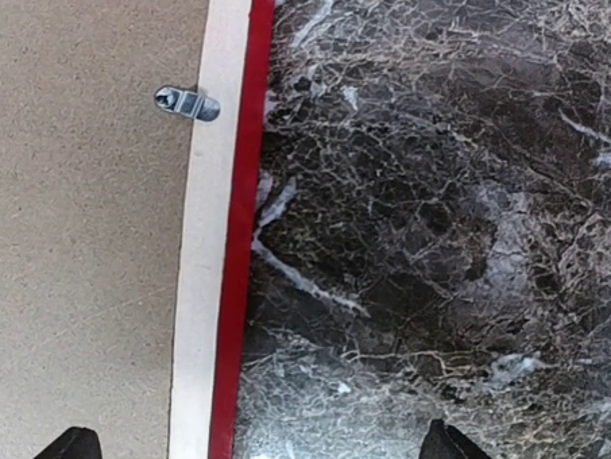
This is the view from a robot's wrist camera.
Query: Looking at this photo, what's the depth of pixel <128, 105> (centimetres)? Answer in a sentence.
Result: It's roughly 14.5 centimetres from the lens.
Query: Looking at this photo, what's the depth of pixel <304, 365> (centimetres)? Answer in a sentence.
Result: It's roughly 15.0 centimetres from the lens.
Query: Looking at this photo, what's the depth of pixel <564, 10> (centimetres)? Answer in a sentence.
Result: It's roughly 12.7 centimetres from the lens.
Query: Looking at this photo, what's the depth of pixel <286, 211> (centimetres)? Answer in a sentence.
Result: It's roughly 15.3 centimetres from the lens.
Query: Looking at this photo, what's the depth of pixel <2, 158> (centimetres)? Answer in a sentence.
Result: It's roughly 14.4 centimetres from the lens.
Query: Looking at this photo, what's the depth of pixel <575, 89> (centimetres)? Answer in a sentence.
Result: It's roughly 12.7 centimetres from the lens.
Query: Give me the depth of pixel <165, 354>. I need it in centimetres. Answer in a sentence.
Result: It's 14.5 centimetres away.
Query: If you stretched a string from pixel <564, 10> straight to pixel <575, 89>, how long would it be (centimetres)? Answer in a sentence.
Result: That's roughly 2.8 centimetres.
